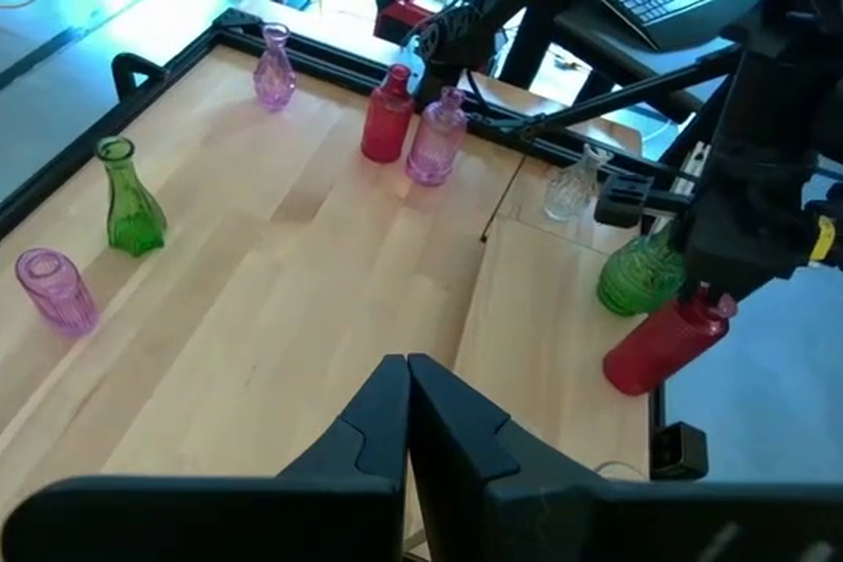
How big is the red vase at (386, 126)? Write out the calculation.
Actual size ≈ 13.0 cm
Endpoints: (379, 162), (399, 64)
Size in the image = √((399 − 379)² + (162 − 64)²) = 100 px
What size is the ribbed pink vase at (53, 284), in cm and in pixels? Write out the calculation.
Actual size ≈ 9.2 cm
Endpoints: (31, 249), (86, 333)
Size in the image = √((86 − 31)² + (333 − 249)²) = 100 px
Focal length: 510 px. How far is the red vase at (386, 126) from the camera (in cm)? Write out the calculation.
Depth = focal length × actual size ÷ size in the image = 510 × 13.0 ÷ 100 = 66.3 cm
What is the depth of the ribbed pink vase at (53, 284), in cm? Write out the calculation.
Depth = focal length × actual size ÷ size in the image = 510 × 9.2 ÷ 100 = 46.9 cm
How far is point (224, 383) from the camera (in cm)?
49.3
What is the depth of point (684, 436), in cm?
47.7
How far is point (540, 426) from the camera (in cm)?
46.9
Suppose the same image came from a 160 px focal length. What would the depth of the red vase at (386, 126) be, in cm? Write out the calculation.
Depth = focal length × actual size ÷ size in the image = 160 × 13.0 ÷ 100 = 20.8 cm
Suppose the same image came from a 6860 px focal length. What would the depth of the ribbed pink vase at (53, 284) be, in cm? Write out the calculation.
Depth = focal length × actual size ÷ size in the image = 6860 × 9.2 ÷ 100 = 631.1 cm
